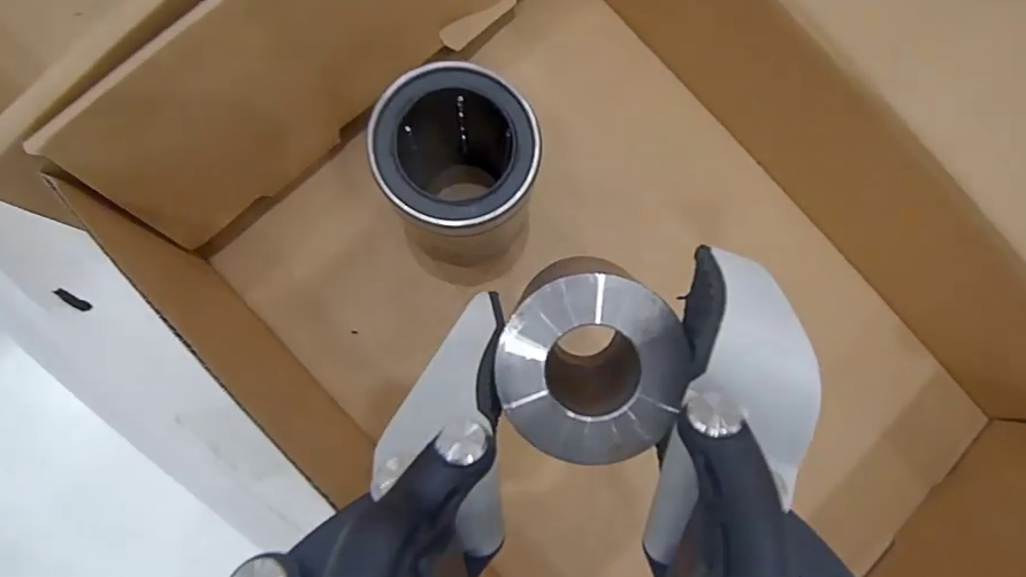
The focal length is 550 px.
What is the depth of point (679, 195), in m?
0.233
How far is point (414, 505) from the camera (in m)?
0.078
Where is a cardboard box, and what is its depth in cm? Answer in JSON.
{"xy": [849, 25], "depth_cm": 16.8}
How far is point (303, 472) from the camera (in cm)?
15.1
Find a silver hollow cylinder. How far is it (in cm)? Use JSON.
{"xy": [451, 135], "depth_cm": 18.7}
